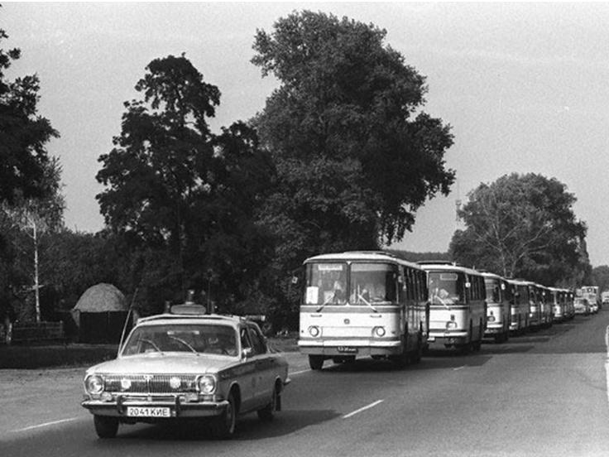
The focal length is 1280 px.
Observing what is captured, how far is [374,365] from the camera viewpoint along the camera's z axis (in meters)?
34.4

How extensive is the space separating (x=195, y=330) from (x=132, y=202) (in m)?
37.3

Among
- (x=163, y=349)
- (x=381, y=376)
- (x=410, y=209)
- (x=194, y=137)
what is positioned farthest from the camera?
(x=410, y=209)

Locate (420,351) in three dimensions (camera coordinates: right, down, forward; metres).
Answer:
(3.28, 3.46, 36.05)

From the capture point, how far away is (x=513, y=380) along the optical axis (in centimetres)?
2729

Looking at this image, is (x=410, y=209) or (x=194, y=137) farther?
(x=410, y=209)

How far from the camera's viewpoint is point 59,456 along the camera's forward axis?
46.3 ft

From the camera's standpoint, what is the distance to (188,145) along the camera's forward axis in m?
53.7

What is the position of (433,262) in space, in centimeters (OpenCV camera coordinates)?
(452, 118, 4492)

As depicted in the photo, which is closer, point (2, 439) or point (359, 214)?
point (2, 439)

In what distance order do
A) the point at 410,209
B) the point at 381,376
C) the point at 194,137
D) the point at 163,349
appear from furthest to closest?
the point at 410,209, the point at 194,137, the point at 381,376, the point at 163,349

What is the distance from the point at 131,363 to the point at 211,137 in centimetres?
4089

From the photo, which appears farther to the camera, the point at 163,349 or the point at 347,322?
the point at 347,322

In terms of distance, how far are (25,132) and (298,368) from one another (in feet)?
33.1

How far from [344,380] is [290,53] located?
39514 mm

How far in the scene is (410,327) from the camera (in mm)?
33395

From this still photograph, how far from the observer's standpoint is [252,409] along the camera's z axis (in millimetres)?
16847

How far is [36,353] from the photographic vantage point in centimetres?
4914

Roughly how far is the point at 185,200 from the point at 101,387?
40.0 meters

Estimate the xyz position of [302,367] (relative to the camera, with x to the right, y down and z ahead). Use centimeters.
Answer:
(-6, 373, 3444)

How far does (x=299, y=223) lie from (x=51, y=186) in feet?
41.0

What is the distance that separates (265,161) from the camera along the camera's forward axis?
57039 millimetres

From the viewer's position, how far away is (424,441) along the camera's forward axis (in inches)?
608
